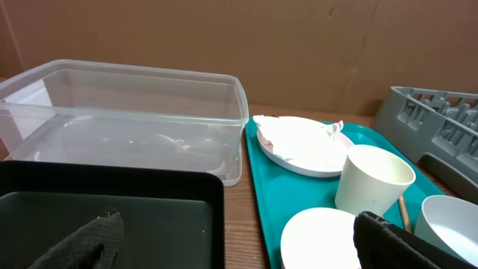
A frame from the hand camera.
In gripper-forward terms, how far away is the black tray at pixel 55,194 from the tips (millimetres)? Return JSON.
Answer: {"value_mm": 159}
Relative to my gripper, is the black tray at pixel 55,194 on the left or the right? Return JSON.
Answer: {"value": "left"}
